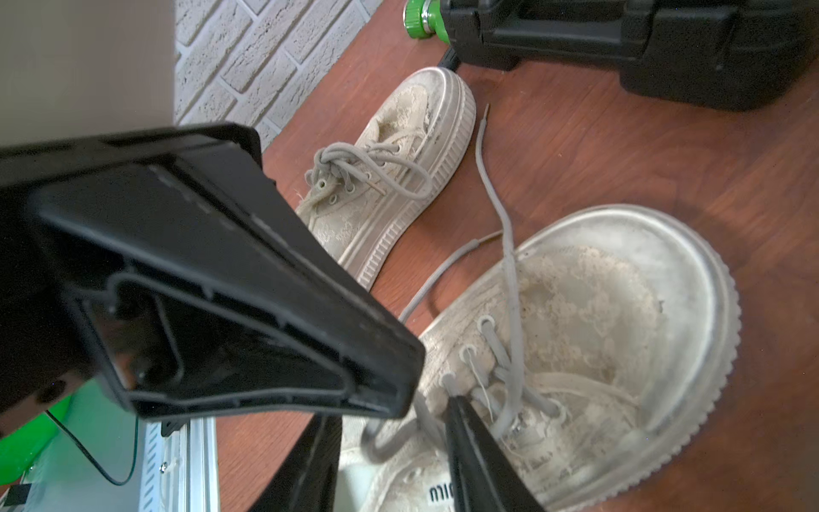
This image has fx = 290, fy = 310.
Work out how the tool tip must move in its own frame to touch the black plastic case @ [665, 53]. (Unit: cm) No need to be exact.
right 14 cm / up 11 cm / forward 11 cm
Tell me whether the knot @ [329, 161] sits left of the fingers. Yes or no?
yes
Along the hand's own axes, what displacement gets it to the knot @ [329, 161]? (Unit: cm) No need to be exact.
left 5 cm / up 5 cm / forward 16 cm
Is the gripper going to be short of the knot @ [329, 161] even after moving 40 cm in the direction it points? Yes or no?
no
